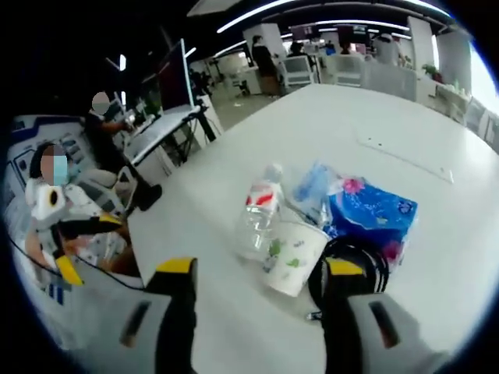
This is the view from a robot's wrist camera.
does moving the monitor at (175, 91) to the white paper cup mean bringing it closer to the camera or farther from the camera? closer
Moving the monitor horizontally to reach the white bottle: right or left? right
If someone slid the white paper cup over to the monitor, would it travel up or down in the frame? up
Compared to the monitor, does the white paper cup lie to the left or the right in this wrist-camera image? right
